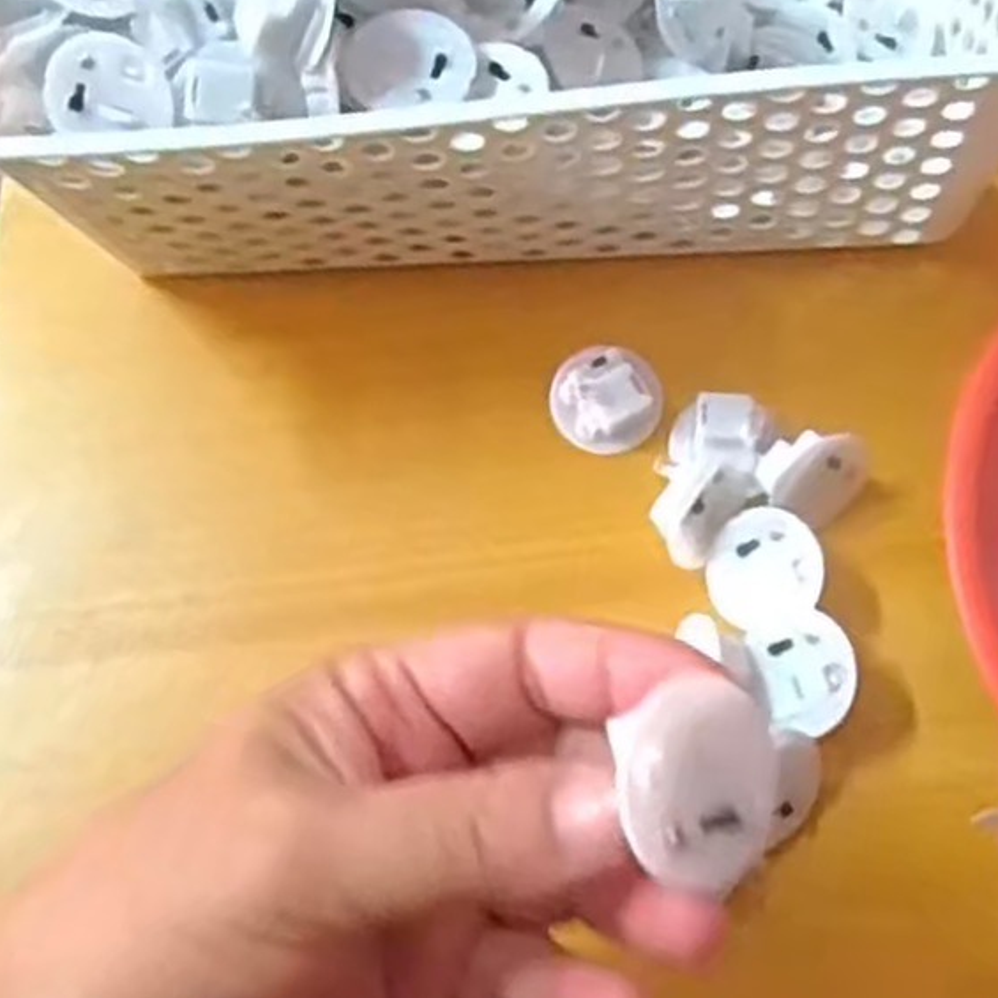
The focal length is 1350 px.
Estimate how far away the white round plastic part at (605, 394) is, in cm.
39.6
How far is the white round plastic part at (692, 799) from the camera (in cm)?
22.5
